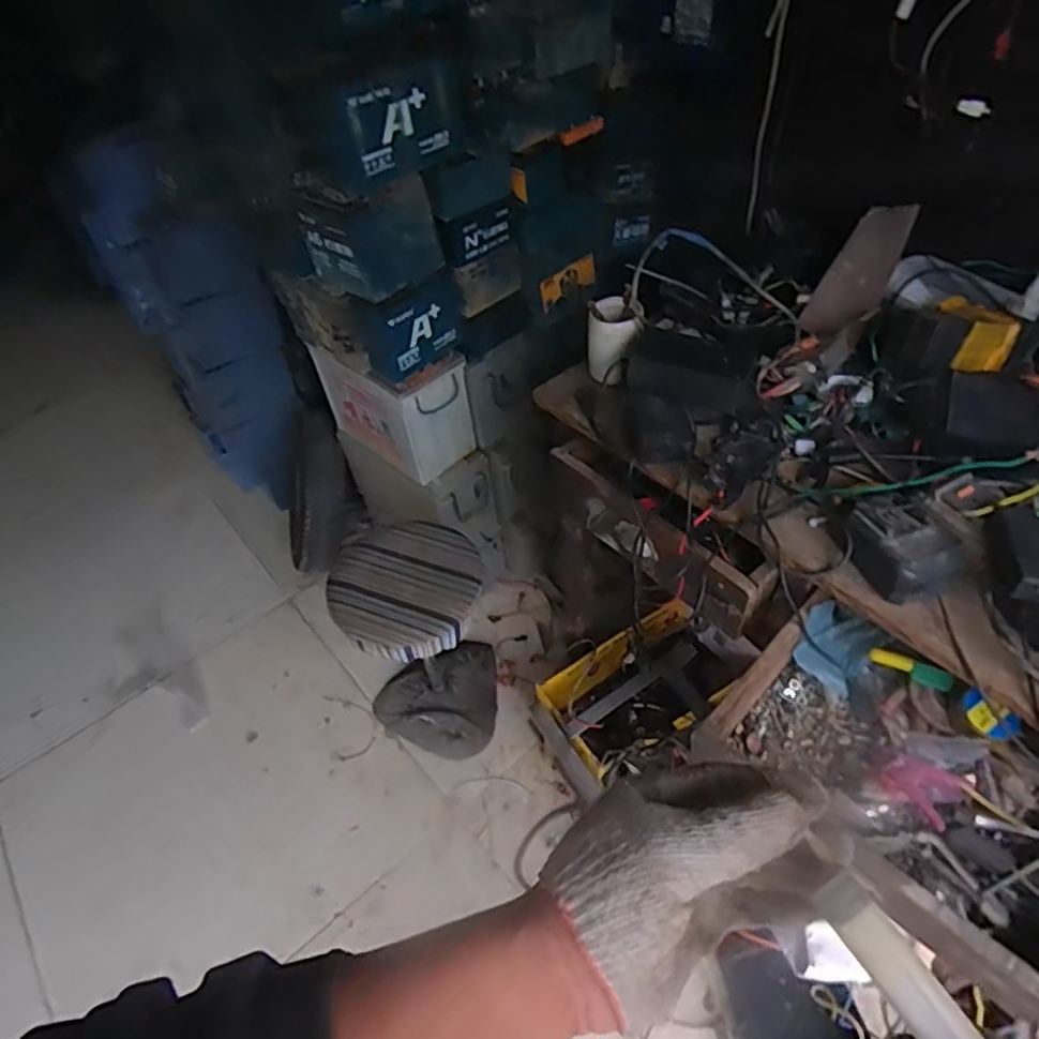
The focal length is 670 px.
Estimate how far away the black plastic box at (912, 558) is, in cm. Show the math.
Opposite edges: (849, 551), (965, 551)
True span ≈ 13.1 cm
Span in the image = 965 - 849 = 116 px
Distance from the camera = focal length · true span / span in the image = 670 · 13.1 / 116 = 75.7 cm
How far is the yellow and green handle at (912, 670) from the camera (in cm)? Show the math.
Opposite edges: (869, 652), (954, 686)
True span ≈ 11.0 cm
Span in the image = √((954 - 869)² + (686 - 652)²) = 92 px
Distance from the camera = focal length · true span / span in the image = 670 · 11.0 / 92 = 80.1 cm
